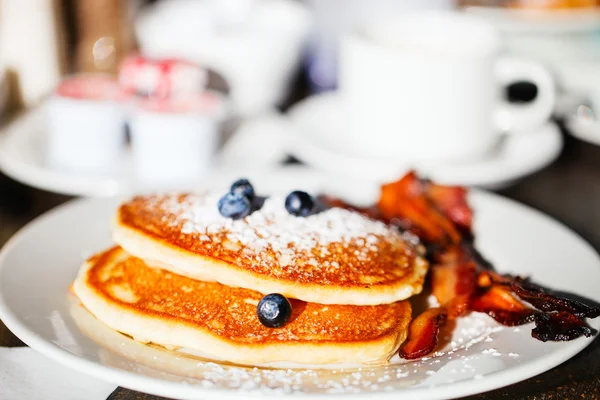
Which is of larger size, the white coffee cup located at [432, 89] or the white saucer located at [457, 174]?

The white saucer

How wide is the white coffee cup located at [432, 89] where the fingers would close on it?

7.6 centimeters

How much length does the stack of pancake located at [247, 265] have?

11.9 centimeters

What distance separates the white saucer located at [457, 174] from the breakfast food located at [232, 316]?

18.9 centimeters

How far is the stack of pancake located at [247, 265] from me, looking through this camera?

34.2 centimeters

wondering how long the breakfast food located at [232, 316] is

11.2 centimeters

